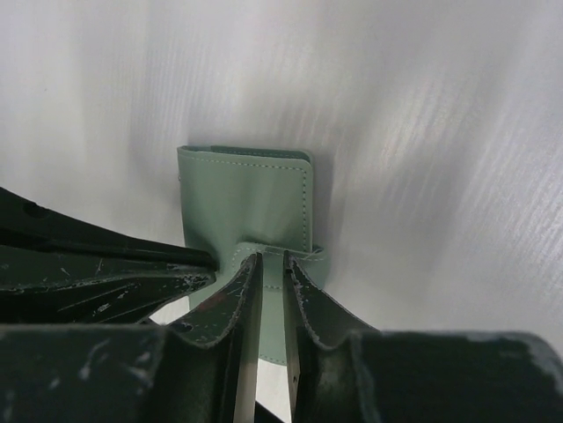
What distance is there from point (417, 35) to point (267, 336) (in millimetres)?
147

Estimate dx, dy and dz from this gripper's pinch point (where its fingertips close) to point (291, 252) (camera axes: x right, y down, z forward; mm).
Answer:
(8, -3, 3)

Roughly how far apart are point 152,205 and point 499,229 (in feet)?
0.595

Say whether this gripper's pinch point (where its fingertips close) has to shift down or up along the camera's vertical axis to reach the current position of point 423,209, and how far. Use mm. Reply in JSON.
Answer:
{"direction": "up", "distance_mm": 22}

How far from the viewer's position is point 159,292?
0.540 ft

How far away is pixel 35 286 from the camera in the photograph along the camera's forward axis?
0.122 meters

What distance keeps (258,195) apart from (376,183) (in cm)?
5.1

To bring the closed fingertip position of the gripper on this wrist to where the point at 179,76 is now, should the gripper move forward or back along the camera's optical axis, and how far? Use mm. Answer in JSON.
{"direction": "forward", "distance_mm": 29}

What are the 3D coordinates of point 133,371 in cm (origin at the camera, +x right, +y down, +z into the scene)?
(-1.3, 1.4, 3.1)

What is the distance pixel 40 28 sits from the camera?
230mm

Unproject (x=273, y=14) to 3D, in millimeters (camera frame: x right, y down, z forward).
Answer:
(-3, -84, 144)

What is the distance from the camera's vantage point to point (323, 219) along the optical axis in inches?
6.08

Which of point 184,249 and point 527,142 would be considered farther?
point 184,249

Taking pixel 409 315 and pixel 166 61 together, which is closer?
pixel 409 315

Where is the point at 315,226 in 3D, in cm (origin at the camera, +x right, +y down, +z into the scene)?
(1.5, 0.6, 15.7)

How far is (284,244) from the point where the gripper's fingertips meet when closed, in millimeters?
11

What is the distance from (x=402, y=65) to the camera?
0.407 ft

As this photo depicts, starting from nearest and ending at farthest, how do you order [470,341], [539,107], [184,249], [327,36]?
[470,341] < [539,107] < [327,36] < [184,249]

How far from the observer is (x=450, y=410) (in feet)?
0.097

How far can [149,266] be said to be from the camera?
15.2cm

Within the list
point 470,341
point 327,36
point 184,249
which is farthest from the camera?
point 184,249

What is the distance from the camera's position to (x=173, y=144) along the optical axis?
191 millimetres

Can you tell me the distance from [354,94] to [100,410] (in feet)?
0.430

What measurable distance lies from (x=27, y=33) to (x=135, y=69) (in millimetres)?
114

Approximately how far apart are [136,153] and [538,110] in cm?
19.7

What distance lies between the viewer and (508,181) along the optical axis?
115mm

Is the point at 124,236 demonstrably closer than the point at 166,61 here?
Yes
